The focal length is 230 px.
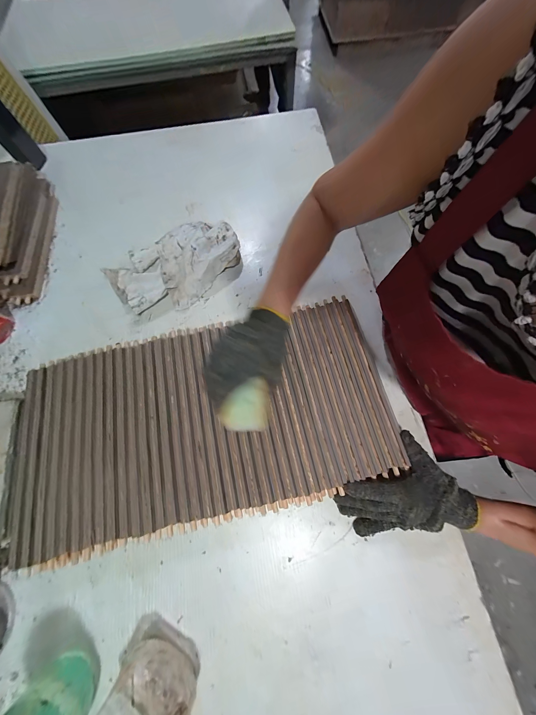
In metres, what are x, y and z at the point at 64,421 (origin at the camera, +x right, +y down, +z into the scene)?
(-0.335, 0.106, 0.385)

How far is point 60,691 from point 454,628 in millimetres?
511

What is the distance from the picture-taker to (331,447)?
0.357 m

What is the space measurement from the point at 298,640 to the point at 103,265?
77.2 centimetres

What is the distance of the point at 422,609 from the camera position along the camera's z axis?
0.336 m

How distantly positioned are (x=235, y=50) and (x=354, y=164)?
4.175ft

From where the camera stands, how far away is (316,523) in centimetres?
36.8

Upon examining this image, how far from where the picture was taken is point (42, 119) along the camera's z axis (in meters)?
0.814

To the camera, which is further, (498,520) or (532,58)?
(498,520)

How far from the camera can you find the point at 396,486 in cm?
32.9

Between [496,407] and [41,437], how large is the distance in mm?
588

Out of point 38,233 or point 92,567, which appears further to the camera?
point 38,233

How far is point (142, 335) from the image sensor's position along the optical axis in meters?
0.475

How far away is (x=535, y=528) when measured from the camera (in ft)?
0.928

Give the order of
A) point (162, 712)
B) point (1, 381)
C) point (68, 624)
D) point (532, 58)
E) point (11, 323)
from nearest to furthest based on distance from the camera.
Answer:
point (532, 58), point (162, 712), point (68, 624), point (1, 381), point (11, 323)

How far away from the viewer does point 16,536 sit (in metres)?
0.326

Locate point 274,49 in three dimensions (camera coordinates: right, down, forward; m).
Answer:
(0.027, -1.288, 0.977)

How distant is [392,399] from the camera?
0.423 meters

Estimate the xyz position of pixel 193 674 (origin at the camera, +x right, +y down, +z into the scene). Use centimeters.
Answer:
(-9.8, 41.5, 30.6)

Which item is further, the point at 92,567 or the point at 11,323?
the point at 11,323

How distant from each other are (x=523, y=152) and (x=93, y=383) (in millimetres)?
543

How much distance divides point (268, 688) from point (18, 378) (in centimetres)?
64.7

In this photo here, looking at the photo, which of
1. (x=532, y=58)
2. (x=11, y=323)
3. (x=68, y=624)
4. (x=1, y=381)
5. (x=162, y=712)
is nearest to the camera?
(x=532, y=58)
